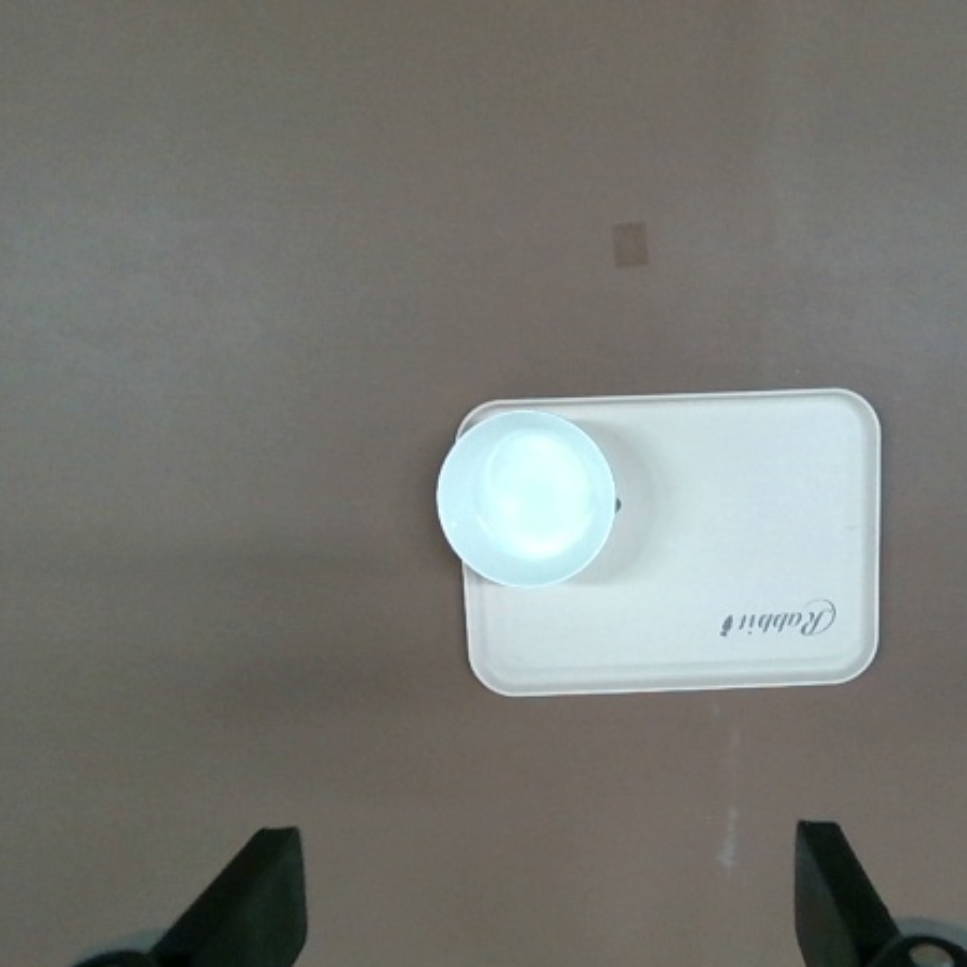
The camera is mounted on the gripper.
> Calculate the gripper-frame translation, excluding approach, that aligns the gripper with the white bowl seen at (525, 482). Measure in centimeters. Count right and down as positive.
[-4.7, -5.5]
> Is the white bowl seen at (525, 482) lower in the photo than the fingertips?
no
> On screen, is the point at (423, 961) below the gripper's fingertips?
yes
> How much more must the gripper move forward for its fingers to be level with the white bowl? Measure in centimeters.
43.0
